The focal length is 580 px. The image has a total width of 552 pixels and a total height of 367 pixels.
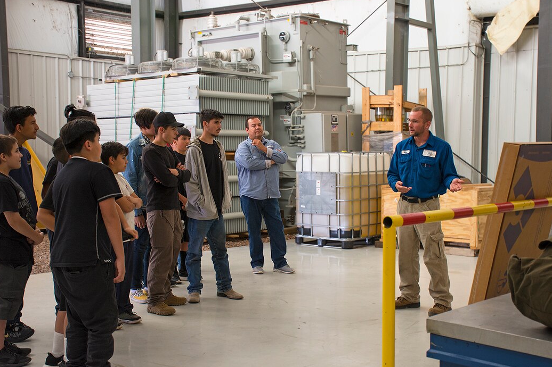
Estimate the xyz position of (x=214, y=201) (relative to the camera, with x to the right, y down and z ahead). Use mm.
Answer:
(-635, 190, 6026)

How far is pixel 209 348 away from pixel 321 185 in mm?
5022

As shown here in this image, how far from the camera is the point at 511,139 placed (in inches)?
497

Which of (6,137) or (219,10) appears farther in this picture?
(219,10)

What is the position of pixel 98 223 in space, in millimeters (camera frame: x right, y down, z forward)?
(-1086, 247, 3576)

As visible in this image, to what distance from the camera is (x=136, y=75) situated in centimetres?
1014

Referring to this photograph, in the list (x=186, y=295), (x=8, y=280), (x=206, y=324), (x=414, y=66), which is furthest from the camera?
(x=414, y=66)

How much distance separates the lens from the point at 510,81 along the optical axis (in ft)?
41.3

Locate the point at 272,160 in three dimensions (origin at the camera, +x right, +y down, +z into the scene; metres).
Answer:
(-0.04, -0.29, 7.54)

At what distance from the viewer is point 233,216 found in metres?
9.91

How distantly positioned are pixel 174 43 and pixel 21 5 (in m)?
4.51

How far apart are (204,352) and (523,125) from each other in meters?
10.0

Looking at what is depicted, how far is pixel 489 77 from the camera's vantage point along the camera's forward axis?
42.3 feet

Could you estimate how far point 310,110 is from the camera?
1097 cm

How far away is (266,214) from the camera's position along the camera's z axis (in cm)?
755

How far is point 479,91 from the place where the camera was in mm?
12960

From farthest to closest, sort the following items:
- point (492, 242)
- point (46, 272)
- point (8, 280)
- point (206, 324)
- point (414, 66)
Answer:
point (414, 66) > point (46, 272) > point (206, 324) > point (8, 280) > point (492, 242)

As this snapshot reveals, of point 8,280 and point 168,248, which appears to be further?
point 168,248

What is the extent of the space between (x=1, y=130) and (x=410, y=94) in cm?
898

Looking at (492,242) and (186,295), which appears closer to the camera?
(492,242)

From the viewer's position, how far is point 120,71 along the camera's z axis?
10.6 m

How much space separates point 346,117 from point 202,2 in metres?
7.31

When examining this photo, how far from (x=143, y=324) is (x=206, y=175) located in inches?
62.7
